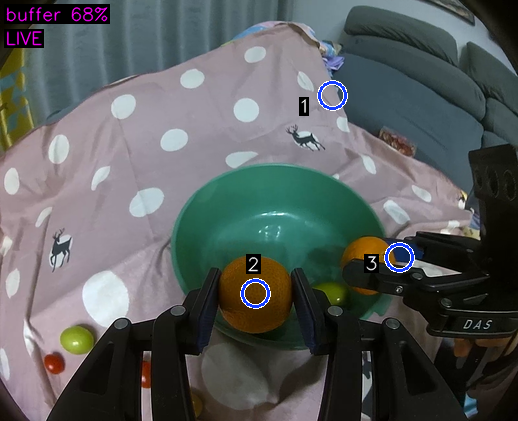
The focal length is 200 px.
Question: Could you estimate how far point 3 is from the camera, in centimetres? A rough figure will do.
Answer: 13

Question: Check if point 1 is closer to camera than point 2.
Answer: no

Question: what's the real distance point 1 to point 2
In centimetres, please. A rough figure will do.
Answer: 63

